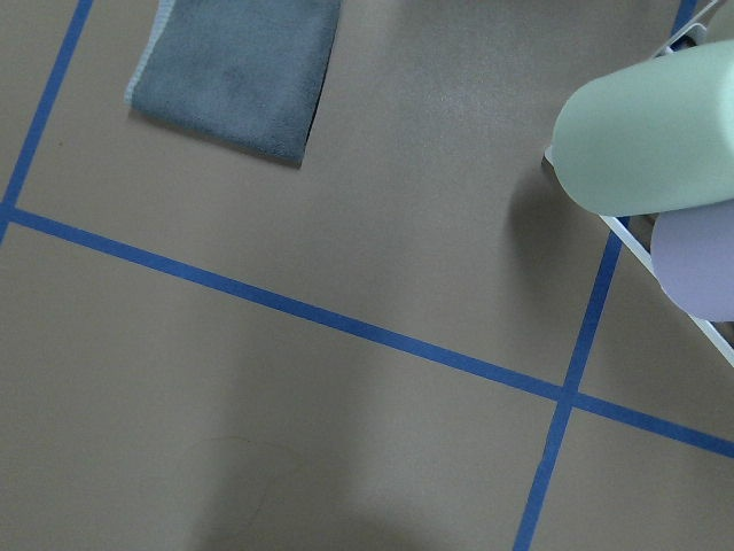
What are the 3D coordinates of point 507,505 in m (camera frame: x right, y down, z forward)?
(0.090, 0.149, 0.342)

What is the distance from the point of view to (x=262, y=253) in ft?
1.170

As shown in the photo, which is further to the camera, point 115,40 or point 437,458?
point 115,40

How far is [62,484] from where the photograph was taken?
351 mm

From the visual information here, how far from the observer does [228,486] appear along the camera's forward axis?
0.348 meters

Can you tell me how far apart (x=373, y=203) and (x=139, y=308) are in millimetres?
172

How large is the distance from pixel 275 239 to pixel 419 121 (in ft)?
0.412

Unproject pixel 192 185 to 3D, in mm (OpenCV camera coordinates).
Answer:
(-120, -60, 361)

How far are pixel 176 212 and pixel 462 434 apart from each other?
24.2 cm

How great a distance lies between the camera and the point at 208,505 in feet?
1.139

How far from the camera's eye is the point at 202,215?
0.359 m

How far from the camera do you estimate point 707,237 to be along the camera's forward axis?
25.2 centimetres

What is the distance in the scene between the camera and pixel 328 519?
0.344 meters

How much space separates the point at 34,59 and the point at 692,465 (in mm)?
521

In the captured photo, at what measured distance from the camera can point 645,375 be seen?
13.55 inches

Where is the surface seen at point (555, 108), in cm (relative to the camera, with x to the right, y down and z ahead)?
(12.6, -11.1, 35.7)

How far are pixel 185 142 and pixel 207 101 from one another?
0.032 m

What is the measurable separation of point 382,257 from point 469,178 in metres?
0.079

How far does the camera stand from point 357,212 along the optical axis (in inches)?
14.04
